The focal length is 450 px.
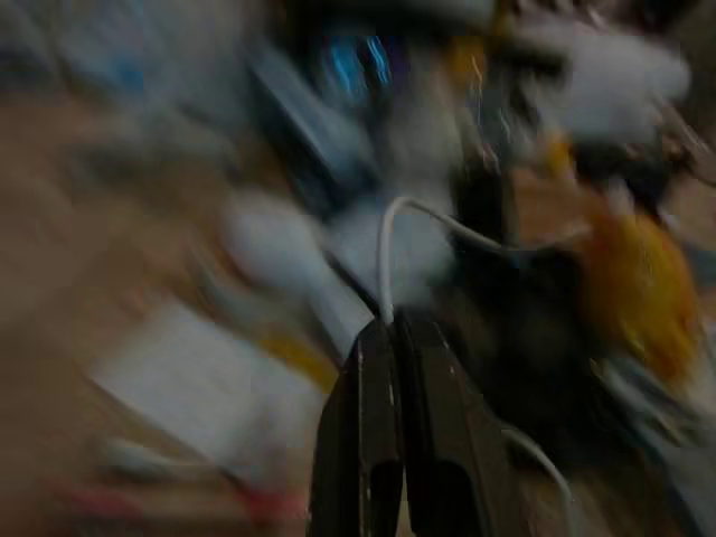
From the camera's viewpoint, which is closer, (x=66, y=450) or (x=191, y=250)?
(x=66, y=450)

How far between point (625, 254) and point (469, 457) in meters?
0.266

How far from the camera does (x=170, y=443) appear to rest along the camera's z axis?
190mm

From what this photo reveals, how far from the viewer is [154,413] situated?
197mm

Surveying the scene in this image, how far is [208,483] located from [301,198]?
0.596 ft

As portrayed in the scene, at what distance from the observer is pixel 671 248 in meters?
0.288

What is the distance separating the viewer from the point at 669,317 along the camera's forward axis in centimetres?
27.1

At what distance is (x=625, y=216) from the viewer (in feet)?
0.947

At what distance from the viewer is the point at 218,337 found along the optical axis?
0.755 ft

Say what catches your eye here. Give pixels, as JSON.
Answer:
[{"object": "thin white wire", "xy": [385, 257]}]

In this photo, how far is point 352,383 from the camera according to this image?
0.262 ft

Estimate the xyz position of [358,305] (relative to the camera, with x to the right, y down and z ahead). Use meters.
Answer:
(0.000, 0.024, 0.253)

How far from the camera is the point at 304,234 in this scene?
265 mm

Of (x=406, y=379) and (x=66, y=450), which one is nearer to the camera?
(x=406, y=379)

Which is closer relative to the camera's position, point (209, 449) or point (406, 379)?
point (406, 379)

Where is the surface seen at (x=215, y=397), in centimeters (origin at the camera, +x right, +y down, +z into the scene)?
(-6.6, 6.2, 20.9)

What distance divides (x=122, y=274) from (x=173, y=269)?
0.084 feet

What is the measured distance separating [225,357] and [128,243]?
0.294 ft
